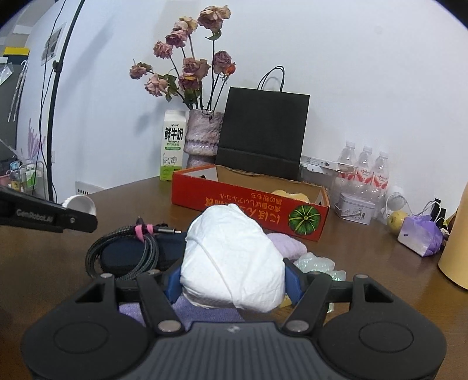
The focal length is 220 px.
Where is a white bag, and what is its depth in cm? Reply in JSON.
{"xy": [231, 265], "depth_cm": 11.9}
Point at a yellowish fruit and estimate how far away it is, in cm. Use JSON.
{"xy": [395, 219], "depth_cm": 47.2}
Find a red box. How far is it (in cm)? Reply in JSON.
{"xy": [199, 189], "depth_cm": 43.2}
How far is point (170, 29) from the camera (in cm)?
67.1
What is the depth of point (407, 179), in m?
0.569
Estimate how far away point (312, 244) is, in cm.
37.4
